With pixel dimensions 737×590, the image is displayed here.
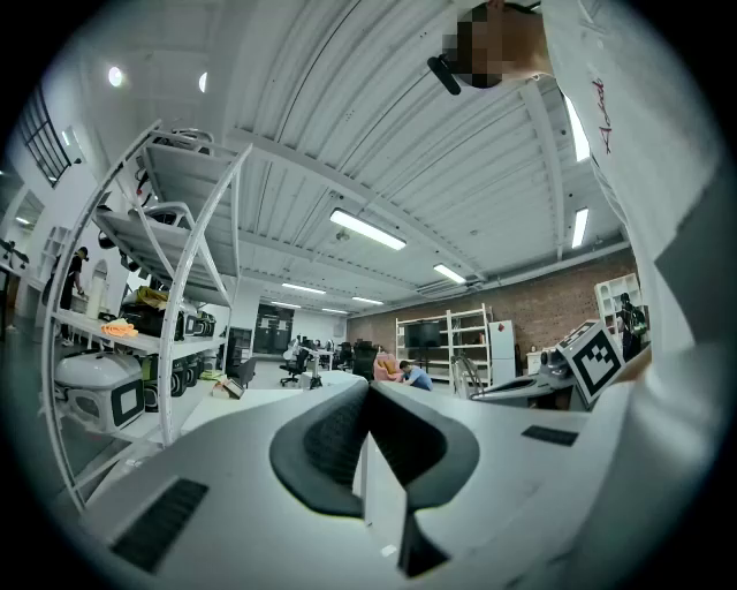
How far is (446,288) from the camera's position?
4697 millimetres

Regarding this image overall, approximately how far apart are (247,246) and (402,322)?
484.0 centimetres

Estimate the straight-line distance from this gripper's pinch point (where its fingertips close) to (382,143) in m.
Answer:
2.019

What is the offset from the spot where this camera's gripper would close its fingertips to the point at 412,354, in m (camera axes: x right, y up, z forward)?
(1.394, -1.881, 5.065)

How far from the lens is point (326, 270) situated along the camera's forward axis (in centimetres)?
434.2

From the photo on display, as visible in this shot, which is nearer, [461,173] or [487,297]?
[461,173]

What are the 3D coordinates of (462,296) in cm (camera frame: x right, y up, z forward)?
(279.6, -12.1, 478.4)

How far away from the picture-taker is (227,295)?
138.9 cm

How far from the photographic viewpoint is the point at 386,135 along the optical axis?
1.323m

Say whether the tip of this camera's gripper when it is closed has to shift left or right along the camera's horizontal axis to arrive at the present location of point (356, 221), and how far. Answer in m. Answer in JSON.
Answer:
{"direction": "left", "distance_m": 0.150}

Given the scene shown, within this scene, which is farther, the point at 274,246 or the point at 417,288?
the point at 417,288

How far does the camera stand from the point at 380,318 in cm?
644.0

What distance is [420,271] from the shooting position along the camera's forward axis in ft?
14.038

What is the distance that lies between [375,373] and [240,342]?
13.905 feet

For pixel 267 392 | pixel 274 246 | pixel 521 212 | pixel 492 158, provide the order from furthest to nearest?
pixel 274 246 → pixel 521 212 → pixel 492 158 → pixel 267 392

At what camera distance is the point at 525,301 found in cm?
354.1

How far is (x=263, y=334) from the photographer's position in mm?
4939

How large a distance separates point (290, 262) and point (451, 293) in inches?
176.56

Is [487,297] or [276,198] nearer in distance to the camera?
[276,198]

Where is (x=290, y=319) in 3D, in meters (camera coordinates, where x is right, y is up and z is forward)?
(-2.590, -0.912, 5.514)

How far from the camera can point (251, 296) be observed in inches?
192.47

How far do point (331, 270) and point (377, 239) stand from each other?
89.68 inches

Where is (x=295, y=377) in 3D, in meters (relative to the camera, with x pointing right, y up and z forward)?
(-1.854, -2.169, 3.999)

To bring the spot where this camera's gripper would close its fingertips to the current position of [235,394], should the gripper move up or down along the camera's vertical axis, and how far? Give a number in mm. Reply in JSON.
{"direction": "down", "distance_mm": 480}

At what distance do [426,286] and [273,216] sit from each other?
4.339 metres

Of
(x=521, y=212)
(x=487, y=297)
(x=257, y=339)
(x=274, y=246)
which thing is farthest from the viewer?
(x=257, y=339)

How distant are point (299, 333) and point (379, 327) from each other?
2.800 m
